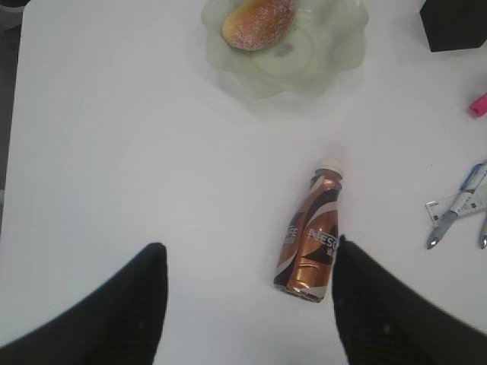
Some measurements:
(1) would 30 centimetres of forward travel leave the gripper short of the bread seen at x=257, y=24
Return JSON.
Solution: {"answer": true}
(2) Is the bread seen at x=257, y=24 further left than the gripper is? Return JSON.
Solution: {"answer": false}
